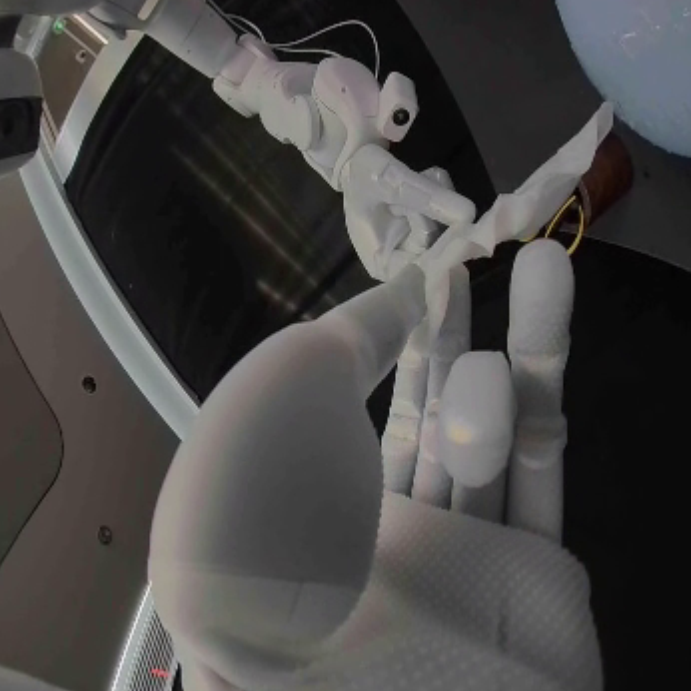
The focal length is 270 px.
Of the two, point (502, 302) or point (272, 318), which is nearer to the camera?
point (502, 302)

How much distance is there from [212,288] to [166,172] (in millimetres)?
469

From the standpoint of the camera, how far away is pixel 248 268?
110.6 cm

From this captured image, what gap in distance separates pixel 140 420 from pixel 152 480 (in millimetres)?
225

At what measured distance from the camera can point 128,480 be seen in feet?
2.909

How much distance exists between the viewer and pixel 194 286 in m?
1.133

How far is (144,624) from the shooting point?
26.81 inches

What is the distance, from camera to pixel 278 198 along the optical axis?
3.292ft

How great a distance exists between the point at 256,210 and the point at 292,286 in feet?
0.963

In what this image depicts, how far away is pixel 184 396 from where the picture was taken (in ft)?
4.230

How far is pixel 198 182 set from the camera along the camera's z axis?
97.2 centimetres

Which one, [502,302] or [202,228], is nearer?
[502,302]

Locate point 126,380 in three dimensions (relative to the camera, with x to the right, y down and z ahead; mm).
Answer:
(-1011, 114, 1021)

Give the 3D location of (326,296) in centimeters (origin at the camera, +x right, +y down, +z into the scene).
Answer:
(-8.0, -16.6, 115.0)

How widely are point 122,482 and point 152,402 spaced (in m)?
0.343

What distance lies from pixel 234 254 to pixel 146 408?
710 millimetres

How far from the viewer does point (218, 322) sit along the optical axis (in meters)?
1.200

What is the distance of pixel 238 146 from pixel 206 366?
84.6 centimetres

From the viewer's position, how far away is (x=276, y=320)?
119.1 cm

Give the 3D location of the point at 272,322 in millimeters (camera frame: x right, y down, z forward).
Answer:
(-325, -84, 1194)

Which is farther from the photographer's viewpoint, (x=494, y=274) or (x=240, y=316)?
(x=240, y=316)
